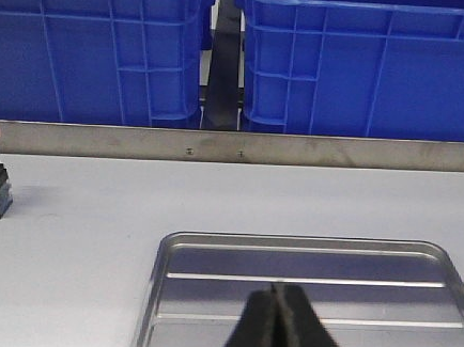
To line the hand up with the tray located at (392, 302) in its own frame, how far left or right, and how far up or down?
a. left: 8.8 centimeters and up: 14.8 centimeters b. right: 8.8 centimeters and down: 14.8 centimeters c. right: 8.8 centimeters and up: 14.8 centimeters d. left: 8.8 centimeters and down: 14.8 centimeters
b. right: 8.8 centimeters and down: 14.8 centimeters
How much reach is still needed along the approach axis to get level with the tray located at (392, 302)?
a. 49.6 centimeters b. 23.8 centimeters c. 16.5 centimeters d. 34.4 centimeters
b. 23.8 centimeters
